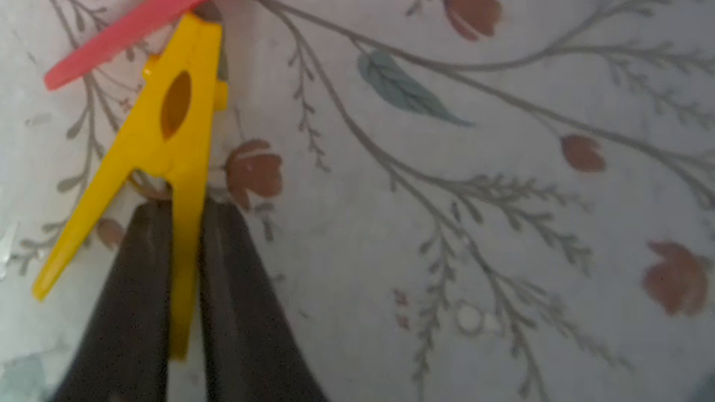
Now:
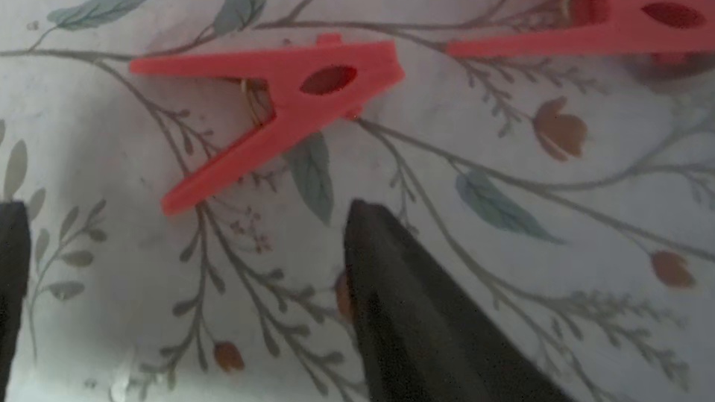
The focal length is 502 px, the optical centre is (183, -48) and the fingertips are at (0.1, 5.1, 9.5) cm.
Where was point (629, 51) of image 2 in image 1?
out of view
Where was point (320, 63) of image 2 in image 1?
out of view
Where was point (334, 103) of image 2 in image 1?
out of view
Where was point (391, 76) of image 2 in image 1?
out of view
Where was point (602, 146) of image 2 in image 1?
[517, 26]
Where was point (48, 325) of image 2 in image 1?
out of view
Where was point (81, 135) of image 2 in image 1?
out of view
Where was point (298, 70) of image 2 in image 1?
out of view
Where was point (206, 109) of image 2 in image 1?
out of view
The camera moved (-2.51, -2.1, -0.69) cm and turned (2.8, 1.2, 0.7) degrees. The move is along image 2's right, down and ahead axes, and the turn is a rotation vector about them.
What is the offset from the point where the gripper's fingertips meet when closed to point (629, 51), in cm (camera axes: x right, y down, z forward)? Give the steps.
Same point in image 1: out of view, so can't triangulate
Depth ≈ 10.0 cm
Right of the camera ≈ 8.9 cm
Down from the camera ≈ 1.8 cm
From the fingertips = (right, down, depth) − fingertips = (8.9, 1.8, 10.0) − (0.1, 5.1, 9.5) = (8.8, -3.3, 0.5) cm
Between the fingers? no
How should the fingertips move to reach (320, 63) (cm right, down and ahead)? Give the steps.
Same point in image 1: out of view, so can't triangulate
Depth ≈ 10.3 cm
Right of the camera ≈ 2.8 cm
Down from the camera ≈ 2.1 cm
From the fingertips = (right, down, depth) − fingertips = (2.8, 2.1, 10.3) − (0.1, 5.1, 9.5) = (2.7, -3.0, 0.8) cm
Between the fingers? no
